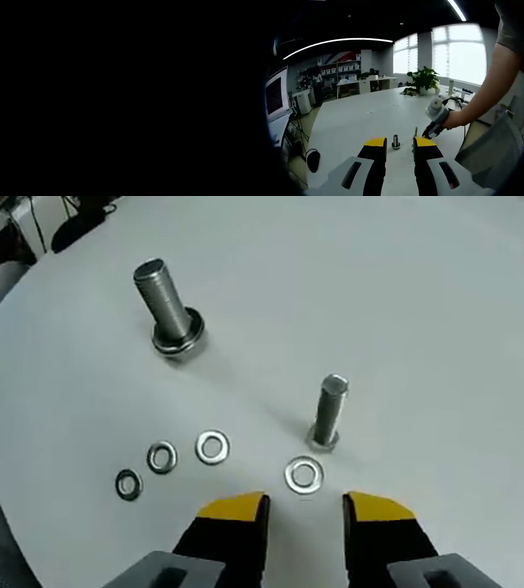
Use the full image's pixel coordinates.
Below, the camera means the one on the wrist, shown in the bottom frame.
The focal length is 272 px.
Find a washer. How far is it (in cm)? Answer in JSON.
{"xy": [304, 475], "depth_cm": 13.1}
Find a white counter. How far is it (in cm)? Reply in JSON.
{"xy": [443, 300], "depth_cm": 19.8}
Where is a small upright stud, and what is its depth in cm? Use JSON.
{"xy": [329, 411], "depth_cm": 10.0}
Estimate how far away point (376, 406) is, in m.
0.15
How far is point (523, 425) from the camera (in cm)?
14.0
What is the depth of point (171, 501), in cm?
12.1
